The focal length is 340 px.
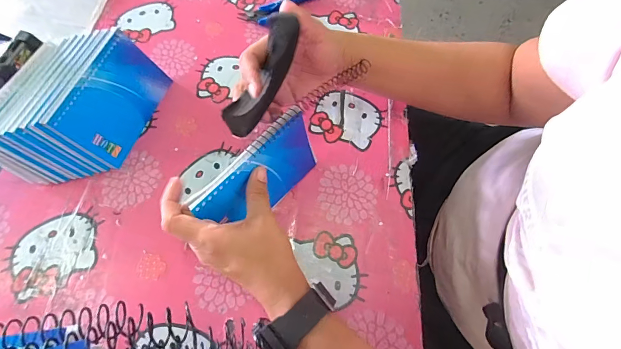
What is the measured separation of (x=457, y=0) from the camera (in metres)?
1.716

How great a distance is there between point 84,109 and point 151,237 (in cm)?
14.4

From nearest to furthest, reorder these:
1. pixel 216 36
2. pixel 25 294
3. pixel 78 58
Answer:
pixel 25 294 < pixel 78 58 < pixel 216 36

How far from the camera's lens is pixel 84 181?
0.364 meters

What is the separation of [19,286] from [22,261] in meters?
0.025

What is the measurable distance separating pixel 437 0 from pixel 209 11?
159.9cm

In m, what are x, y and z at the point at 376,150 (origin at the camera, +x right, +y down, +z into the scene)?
(0.074, -0.027, 0.381)

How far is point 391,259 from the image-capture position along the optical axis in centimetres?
33.0

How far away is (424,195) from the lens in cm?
45.5

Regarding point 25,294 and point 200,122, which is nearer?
point 25,294

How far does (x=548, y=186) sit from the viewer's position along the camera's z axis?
244 mm

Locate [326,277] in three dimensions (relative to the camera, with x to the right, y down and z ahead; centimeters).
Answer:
(1.5, 9.8, 32.1)

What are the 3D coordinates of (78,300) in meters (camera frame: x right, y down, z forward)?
(-0.212, 0.116, 0.308)

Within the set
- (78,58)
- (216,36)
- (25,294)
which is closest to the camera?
(25,294)

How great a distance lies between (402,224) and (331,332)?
0.139 meters

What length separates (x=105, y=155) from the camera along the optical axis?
35.8 cm

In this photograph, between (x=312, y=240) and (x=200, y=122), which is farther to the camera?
(x=200, y=122)

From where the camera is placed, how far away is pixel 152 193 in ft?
1.178

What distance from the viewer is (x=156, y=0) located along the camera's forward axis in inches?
19.33

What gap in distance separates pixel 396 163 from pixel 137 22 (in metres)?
0.403

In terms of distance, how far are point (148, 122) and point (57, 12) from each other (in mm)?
262

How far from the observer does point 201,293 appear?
315 millimetres

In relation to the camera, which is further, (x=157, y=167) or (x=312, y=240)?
(x=157, y=167)
